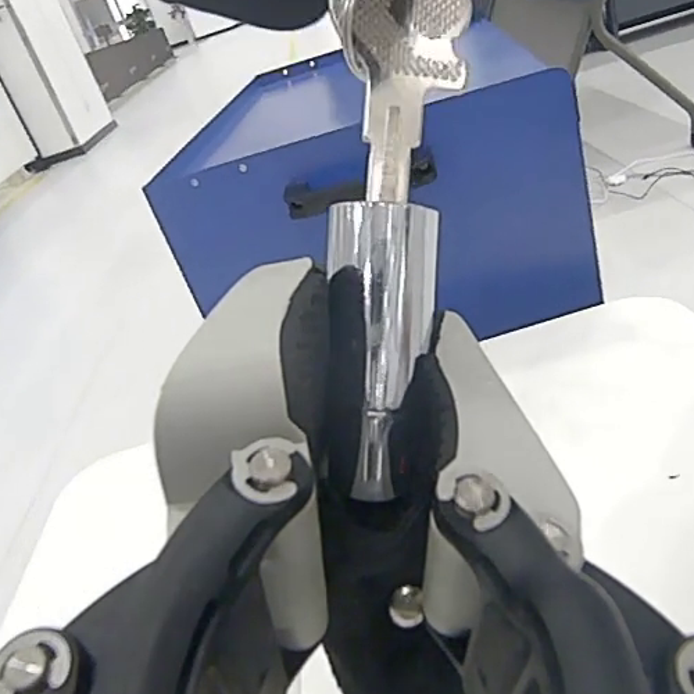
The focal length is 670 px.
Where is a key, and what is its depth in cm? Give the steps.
Pixel: (399, 14)
Edges: (347, 59), (461, 59)
Size in the image = 461 − 347 = 114 px
Actual size ≈ 2.0 cm
Depth = focal length × actual size / size in the image = 670 × 2.0 / 114 = 11.8 cm
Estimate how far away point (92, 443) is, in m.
1.85
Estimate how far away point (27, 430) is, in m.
2.02
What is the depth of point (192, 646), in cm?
7.2
